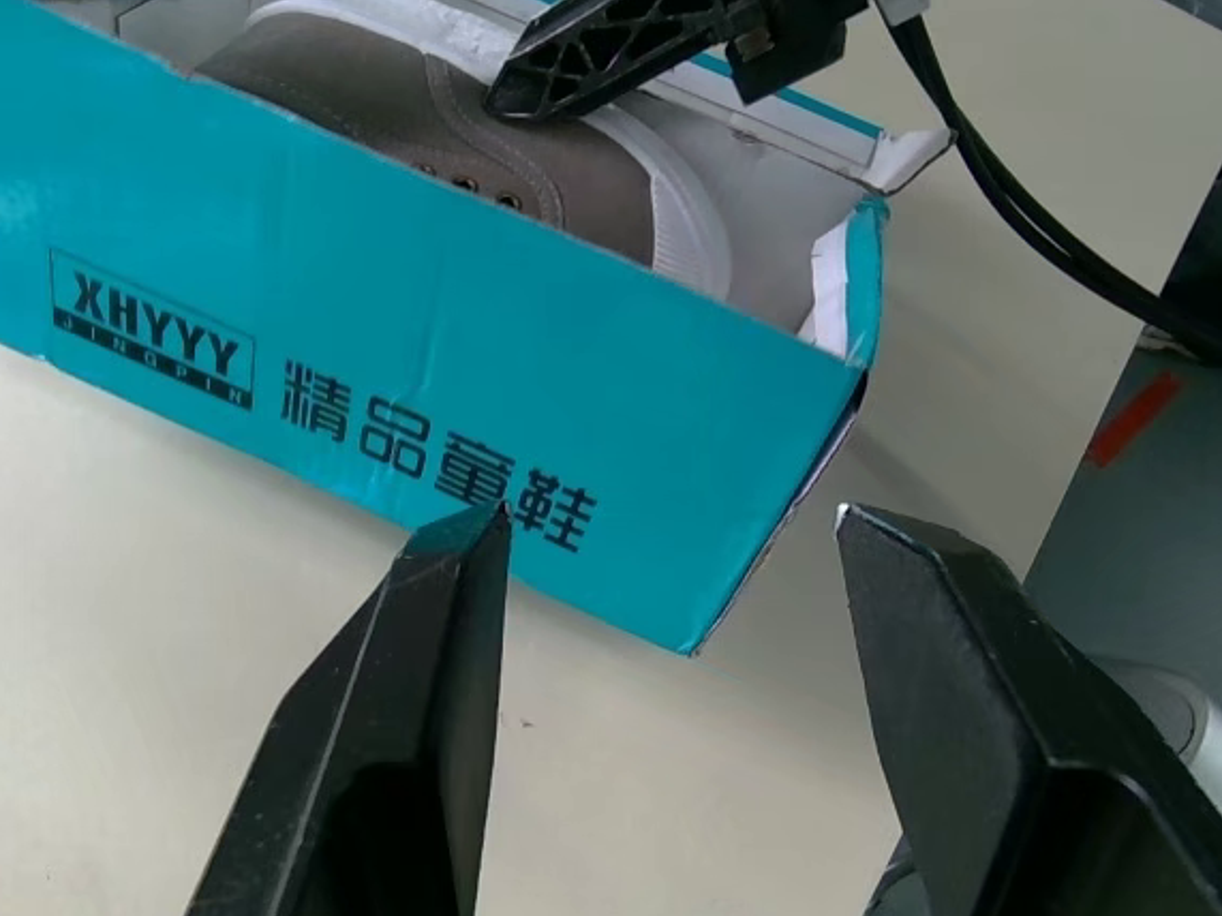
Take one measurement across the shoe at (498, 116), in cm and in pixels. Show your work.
Actual span ≈ 12.6 cm
Opposite edges: (259, 10), (718, 214)
Span in pixels = sqrt((718 - 259)^2 + (214 - 10)^2) = 502 px
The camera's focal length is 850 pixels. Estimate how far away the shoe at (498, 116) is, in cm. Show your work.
Depth = focal length * actual span / span in pixels = 850 * 12.6 / 502 = 21.3 cm
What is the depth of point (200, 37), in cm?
21.0
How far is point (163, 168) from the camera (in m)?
0.156
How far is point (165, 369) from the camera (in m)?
0.181
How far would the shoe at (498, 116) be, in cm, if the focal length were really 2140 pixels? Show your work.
Depth = focal length * actual span / span in pixels = 2140 * 12.6 / 502 = 53.7 cm
